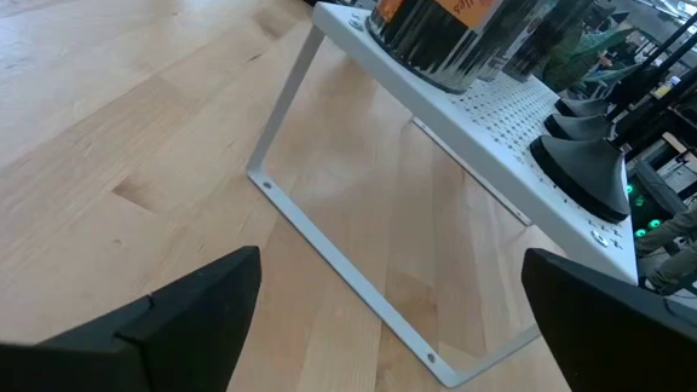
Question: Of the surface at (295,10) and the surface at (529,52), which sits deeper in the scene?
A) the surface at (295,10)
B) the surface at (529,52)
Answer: A)

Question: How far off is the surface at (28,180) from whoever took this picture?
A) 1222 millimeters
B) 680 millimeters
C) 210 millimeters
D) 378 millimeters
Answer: C)

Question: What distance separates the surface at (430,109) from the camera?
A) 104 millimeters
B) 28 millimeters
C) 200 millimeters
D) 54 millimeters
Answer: C)

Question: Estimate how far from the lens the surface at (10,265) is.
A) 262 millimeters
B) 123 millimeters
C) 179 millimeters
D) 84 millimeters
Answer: C)

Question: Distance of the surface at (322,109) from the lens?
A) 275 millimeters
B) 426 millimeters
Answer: B)

